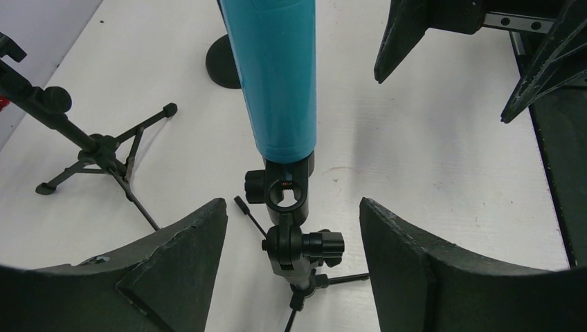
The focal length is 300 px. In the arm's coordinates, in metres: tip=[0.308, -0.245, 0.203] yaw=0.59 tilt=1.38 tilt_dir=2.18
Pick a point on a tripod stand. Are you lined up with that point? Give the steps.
Tripod stand: at (46, 104)
Where the gripper would land, going straight down: (294, 206)
Offset right in the picture ≈ -0.205 m
Offset up in the picture ≈ 0.105 m
Picture right, in the arm's axes = (cos(yaw), sin(yaw)) = (cos(0.59), sin(0.59)) = (0.831, 0.556)
Picture up, in the arm's axes = (-sin(yaw), cos(yaw)) = (-0.556, 0.831)
Move = offset right × picture right + offset up × picture up = -0.205 × (0.831, 0.556) + 0.105 × (-0.556, 0.831) = (-0.229, -0.027) m
Target = tip + move = (0.308, -0.245) + (-0.229, -0.027) = (0.079, -0.272) m
Length of the move = √((-0.229)² + (-0.027)²) = 0.231 m
Lined up (within 0.02 m)? 0.231 ≥ 0.02, so no
